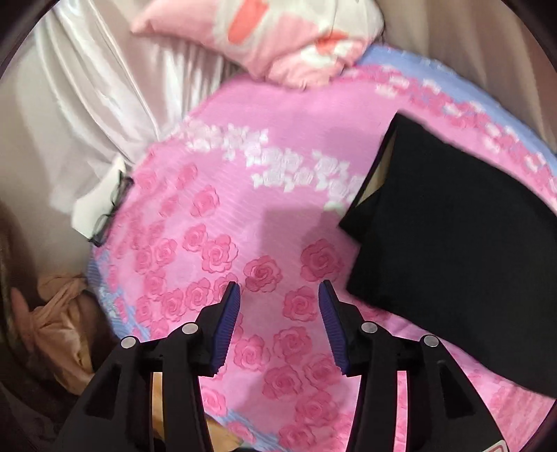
The pink rose-print bed sheet located at 244,216 is at a depth of 21.3 centimeters.
Of the spot at pixel 153,69 and the spot at pixel 426,241, the lower depth value goes to the spot at pixel 426,241.
In camera coordinates, the spot at pixel 248,169 has a depth of 23.7 centimeters.
The nearer to the camera, of the spot at pixel 357,119 and the spot at pixel 261,356, is the spot at pixel 261,356.
Of the spot at pixel 373,292 and the spot at pixel 329,94, the one farther from the camera is the spot at pixel 329,94.
